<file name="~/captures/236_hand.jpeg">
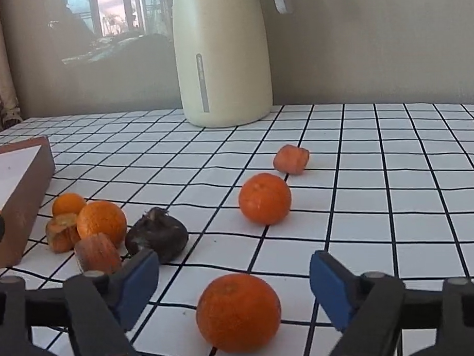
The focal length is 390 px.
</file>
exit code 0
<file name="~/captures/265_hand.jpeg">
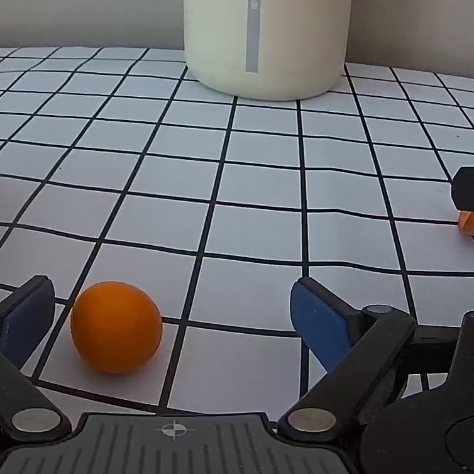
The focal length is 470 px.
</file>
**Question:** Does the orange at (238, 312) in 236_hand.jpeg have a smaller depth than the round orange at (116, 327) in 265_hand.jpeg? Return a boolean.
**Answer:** False

